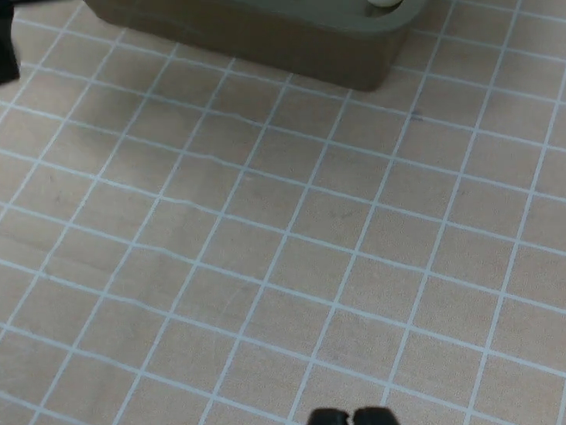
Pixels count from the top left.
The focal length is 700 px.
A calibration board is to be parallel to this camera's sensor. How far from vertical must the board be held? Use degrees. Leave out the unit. 57
